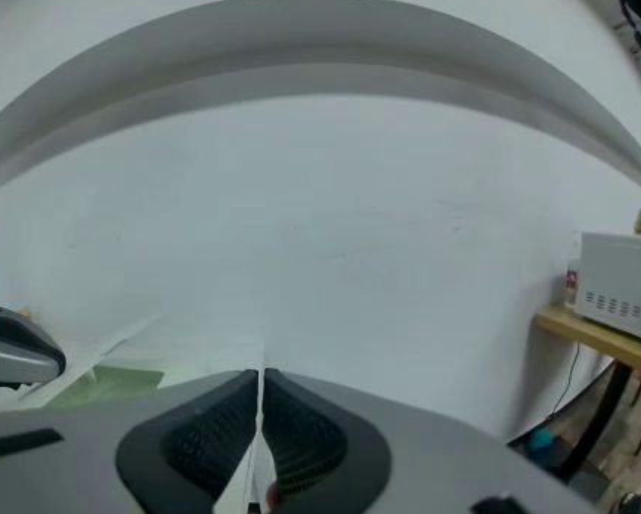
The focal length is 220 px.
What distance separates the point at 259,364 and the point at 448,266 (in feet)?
1.71

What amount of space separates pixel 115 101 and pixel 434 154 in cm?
84.5

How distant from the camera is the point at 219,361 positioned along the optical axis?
47.3cm

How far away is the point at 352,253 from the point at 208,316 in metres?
0.36

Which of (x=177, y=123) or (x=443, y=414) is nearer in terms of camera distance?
(x=177, y=123)

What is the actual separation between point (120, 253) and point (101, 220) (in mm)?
108

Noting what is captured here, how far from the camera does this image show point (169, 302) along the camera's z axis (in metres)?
0.44

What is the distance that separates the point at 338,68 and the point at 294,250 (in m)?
0.46

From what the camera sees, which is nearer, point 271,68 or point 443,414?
point 271,68

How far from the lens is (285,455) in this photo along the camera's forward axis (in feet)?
0.26

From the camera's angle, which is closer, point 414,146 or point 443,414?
point 414,146

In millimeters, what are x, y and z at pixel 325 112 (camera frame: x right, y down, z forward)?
(24, -327, 468)

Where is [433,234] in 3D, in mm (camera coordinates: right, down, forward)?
(274, -55, 534)

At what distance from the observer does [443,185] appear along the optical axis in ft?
1.74

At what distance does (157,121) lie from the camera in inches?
15.77

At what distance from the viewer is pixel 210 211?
0.44 m

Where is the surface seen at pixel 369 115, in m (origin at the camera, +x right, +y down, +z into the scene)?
(0.127, -0.327, 0.486)

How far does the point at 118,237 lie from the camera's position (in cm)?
40.6

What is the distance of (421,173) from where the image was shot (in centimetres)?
51.7

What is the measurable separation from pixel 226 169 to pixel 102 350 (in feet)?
2.02

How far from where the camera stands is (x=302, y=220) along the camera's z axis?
1.571 feet
